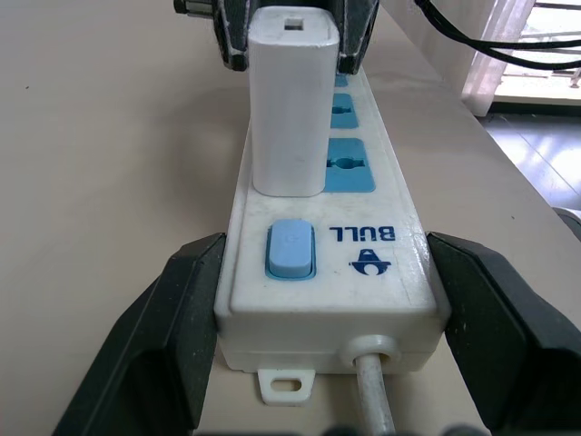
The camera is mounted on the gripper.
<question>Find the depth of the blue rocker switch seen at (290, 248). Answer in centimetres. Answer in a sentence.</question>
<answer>The camera is 9.0cm from the blue rocker switch seen at (290, 248).</answer>
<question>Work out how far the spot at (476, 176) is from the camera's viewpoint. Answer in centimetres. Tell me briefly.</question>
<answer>Maybe 17.4cm.</answer>
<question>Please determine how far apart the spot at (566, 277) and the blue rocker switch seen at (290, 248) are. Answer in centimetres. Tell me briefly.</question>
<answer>Just about 10.8cm.</answer>
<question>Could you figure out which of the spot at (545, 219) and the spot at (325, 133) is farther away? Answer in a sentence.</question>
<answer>That would be the spot at (545, 219).</answer>
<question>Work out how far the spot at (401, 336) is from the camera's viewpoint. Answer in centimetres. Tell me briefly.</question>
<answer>Approximately 8.8cm.</answer>
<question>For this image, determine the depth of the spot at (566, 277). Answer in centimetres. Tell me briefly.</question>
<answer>Approximately 12.9cm.</answer>
